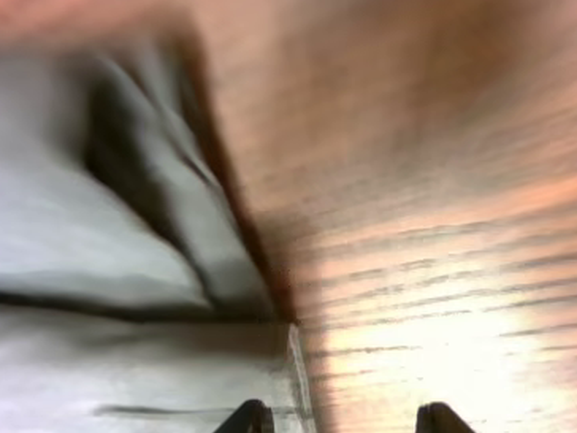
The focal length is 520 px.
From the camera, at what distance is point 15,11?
0.399ft

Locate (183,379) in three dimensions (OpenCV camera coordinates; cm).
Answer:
(-3.0, 4.7, 15.0)

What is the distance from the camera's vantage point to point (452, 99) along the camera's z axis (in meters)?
0.107

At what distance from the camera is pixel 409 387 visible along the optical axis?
14.4 cm

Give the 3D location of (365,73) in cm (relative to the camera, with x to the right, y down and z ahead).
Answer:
(1.7, -3.0, 10.9)

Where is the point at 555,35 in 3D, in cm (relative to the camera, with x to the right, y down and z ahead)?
(5.2, -3.6, 9.7)

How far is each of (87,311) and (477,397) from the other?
11.4 centimetres

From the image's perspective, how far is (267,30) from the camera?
110 millimetres

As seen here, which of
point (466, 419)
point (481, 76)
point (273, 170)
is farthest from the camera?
point (466, 419)

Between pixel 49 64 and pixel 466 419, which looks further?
pixel 466 419

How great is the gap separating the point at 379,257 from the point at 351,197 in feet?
0.058

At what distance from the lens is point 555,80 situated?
0.100 m

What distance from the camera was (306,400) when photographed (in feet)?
0.504

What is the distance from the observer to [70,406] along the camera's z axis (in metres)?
0.162

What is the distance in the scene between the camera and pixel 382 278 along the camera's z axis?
0.130m

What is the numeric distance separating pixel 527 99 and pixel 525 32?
0.52 inches

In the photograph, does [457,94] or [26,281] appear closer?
[457,94]

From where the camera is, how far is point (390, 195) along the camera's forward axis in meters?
0.120

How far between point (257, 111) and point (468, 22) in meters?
0.048

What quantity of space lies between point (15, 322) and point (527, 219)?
142 mm

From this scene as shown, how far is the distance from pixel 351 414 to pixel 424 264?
5.8 centimetres

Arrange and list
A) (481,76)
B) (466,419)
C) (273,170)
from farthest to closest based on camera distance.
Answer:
(466,419)
(273,170)
(481,76)

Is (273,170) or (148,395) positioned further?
(148,395)
